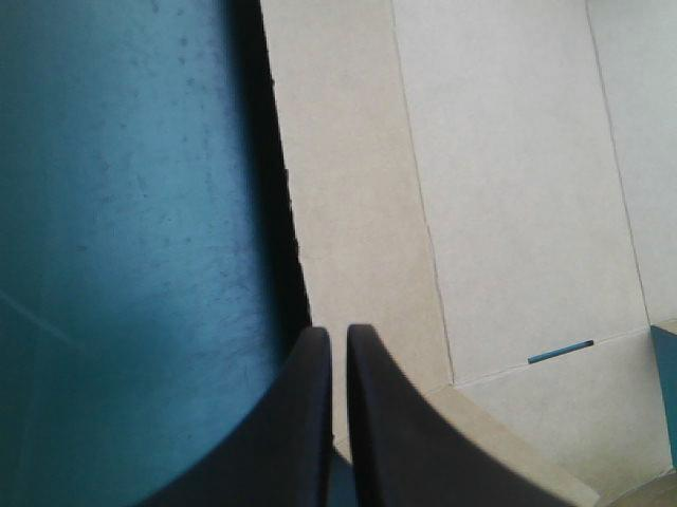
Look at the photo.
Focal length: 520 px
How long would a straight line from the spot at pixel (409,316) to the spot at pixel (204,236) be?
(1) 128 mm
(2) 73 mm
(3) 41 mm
(1) 128 mm
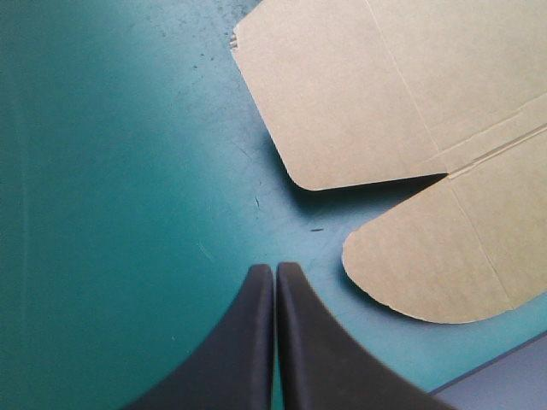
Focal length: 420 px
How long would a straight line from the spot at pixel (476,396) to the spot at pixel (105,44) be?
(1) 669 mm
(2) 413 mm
(2) 413 mm
